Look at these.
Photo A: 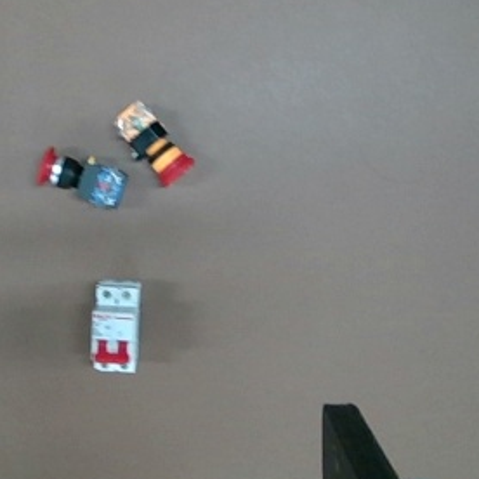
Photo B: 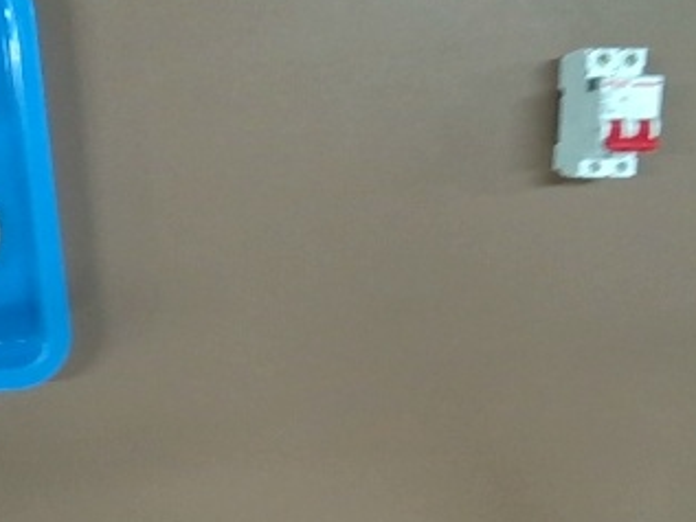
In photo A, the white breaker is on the left.
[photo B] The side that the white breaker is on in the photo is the right.
